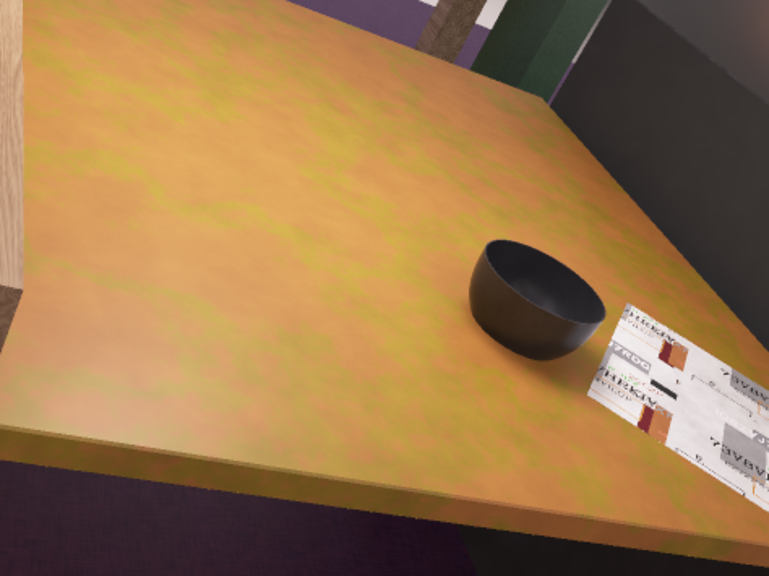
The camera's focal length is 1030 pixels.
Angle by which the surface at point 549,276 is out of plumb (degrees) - 6 degrees
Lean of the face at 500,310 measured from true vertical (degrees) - 10 degrees
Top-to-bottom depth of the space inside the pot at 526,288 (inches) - 2.4 inches
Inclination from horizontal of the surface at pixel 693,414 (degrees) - 0 degrees
